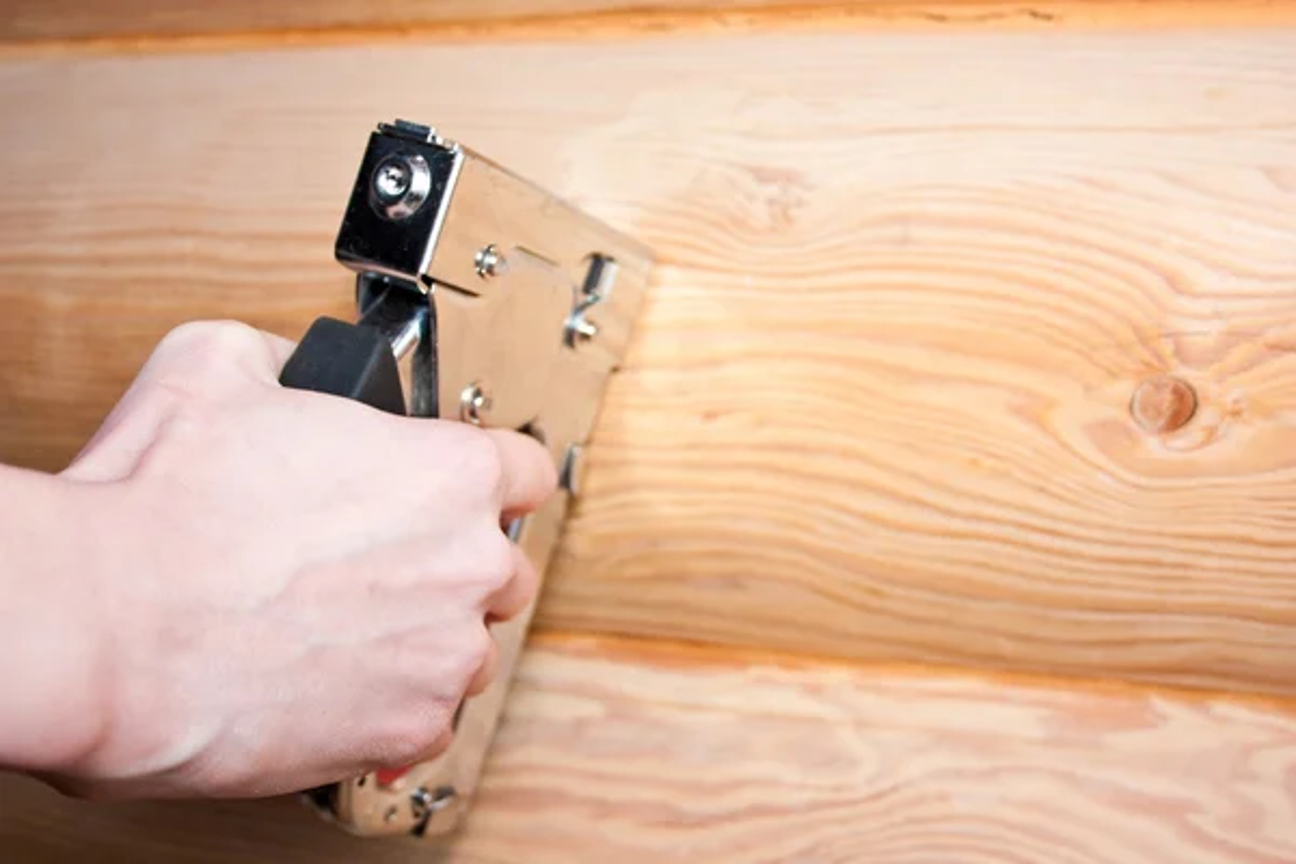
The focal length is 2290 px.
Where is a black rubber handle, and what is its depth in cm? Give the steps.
Pixel: (346, 366)
Endpoints: (297, 348), (402, 389)
Size in pixels = sqrt((402 - 297)^2 + (389 - 348)^2) = 113 px
Actual size: about 2.4 cm
Distance = focal length * actual size / size in pixels = 2290 * 2.4 / 113 = 48.6 cm
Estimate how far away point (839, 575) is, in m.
0.574
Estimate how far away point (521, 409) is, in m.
0.550
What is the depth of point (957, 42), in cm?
56.5
